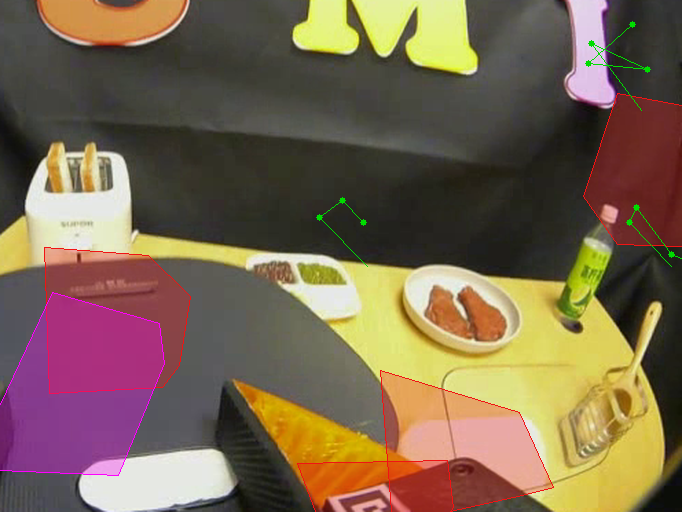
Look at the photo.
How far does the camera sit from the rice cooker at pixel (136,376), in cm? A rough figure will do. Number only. 16
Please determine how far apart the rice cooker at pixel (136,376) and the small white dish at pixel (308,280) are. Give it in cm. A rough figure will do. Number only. 48
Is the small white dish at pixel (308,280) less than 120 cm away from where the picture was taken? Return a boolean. true
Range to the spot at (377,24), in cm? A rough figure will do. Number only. 67
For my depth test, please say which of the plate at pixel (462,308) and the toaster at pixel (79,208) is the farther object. plate
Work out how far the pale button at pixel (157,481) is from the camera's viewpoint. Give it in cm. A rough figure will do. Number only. 11
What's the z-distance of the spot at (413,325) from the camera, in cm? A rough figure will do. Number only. 62
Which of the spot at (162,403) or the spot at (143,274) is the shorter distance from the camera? spot at (162,403)
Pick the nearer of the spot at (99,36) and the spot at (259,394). spot at (259,394)
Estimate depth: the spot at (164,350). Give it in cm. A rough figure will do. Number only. 18
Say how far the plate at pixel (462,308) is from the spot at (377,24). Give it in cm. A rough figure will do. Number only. 54
